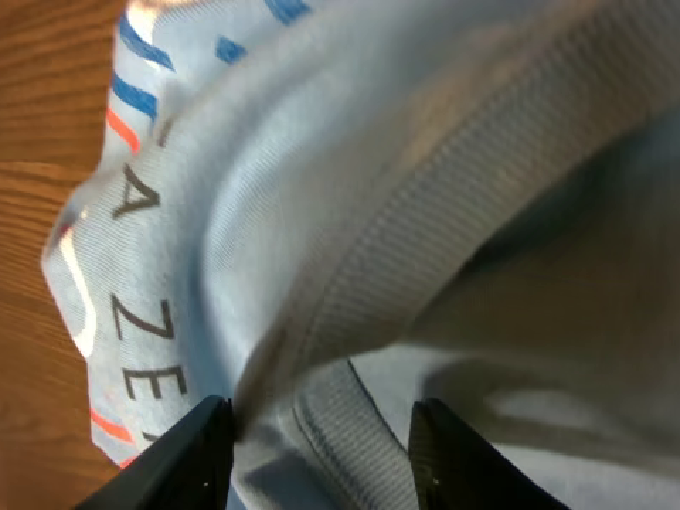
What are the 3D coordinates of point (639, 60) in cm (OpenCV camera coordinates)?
(4.6, -3.0, 7.1)

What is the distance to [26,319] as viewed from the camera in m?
0.24

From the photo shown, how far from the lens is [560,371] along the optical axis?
10.9 centimetres

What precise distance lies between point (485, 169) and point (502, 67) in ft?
0.05

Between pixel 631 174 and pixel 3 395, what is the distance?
35.3 cm

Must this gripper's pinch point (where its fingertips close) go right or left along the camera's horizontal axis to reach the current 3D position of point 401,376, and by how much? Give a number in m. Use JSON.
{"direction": "right", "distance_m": 0.019}

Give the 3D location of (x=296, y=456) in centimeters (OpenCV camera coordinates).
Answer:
(-1.0, 4.5, 10.2)

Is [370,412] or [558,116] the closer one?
[558,116]

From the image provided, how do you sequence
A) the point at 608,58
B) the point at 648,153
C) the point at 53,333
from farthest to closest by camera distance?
the point at 53,333
the point at 648,153
the point at 608,58

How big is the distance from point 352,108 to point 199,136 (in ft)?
0.11

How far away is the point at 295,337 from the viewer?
85mm

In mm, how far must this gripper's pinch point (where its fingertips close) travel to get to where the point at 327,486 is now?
22

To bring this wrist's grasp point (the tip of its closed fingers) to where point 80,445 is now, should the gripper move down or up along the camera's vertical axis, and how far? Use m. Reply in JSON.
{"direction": "down", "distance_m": 0.080}

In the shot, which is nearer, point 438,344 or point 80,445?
point 438,344

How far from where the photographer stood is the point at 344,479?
105 mm

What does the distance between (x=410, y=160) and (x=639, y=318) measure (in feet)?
0.23

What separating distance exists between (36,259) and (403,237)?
0.712 feet

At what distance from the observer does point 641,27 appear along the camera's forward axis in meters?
0.07

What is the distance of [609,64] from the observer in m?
0.07

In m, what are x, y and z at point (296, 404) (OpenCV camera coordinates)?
(-0.009, 0.031, 0.095)

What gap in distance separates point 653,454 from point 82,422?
270 mm

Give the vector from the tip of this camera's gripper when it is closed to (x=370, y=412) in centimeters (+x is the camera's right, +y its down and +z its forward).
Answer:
(1.1, 0.2, 1.2)

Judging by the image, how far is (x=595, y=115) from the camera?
0.07 metres

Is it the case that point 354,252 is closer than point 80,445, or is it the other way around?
point 354,252

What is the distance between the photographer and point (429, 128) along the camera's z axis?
73 mm

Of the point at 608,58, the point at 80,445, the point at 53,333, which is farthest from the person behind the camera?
the point at 80,445

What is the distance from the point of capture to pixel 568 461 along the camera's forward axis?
11.4 centimetres
